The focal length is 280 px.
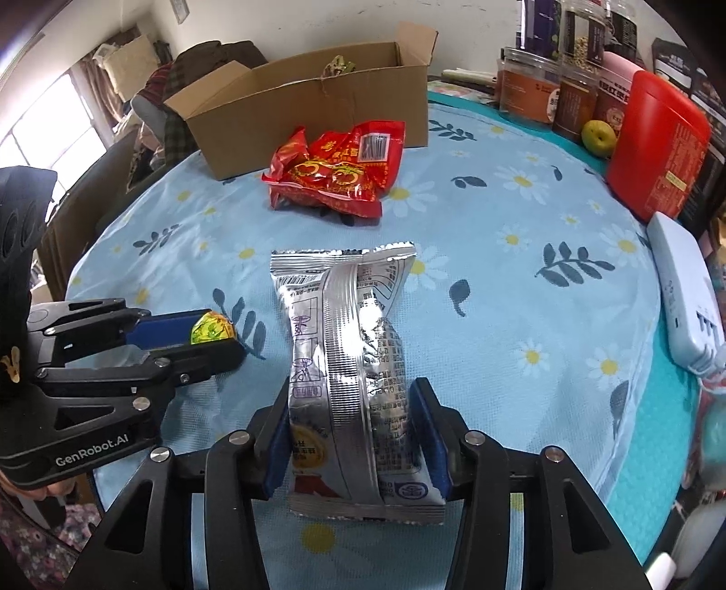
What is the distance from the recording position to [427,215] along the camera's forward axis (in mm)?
181

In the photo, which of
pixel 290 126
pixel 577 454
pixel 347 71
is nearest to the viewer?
pixel 577 454

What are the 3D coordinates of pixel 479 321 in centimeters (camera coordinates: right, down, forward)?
(6.3, 0.6, 13.6)

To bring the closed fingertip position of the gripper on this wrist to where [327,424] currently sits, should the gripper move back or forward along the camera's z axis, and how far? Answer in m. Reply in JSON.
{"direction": "back", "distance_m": 0.036}

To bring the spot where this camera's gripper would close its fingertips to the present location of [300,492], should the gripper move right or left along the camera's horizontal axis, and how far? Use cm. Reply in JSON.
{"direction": "left", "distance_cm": 2.4}

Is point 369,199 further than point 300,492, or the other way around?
point 369,199

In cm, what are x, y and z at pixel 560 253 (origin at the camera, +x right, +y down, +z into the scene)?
(13.5, -3.8, 14.8)

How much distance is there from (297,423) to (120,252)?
0.293 m

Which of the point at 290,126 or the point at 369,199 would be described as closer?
the point at 369,199

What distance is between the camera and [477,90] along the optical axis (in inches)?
14.44

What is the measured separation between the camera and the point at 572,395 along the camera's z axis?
0.339 feet

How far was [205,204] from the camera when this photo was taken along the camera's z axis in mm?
238

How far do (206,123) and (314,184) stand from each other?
0.151m

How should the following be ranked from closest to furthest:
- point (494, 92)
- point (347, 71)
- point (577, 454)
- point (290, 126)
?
point (577, 454) < point (290, 126) < point (347, 71) < point (494, 92)

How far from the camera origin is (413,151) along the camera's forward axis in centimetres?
23.1

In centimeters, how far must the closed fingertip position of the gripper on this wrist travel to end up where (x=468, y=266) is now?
9.3

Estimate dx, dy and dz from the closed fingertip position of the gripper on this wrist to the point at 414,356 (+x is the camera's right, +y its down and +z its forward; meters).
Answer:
(0.026, -0.014, 0.003)

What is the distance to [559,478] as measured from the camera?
0.166 ft

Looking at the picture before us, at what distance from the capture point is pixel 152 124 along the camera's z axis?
51.6cm

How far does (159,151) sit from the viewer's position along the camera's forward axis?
1.072 m

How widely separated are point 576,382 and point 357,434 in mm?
111

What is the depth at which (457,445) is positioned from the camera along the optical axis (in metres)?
0.071

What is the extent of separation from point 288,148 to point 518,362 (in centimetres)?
22.7

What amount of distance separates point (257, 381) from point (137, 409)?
7.1cm

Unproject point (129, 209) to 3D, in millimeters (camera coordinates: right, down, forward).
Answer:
(-306, -135, 263)

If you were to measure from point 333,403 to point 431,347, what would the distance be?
6.0 cm

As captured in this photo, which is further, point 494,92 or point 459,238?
point 494,92
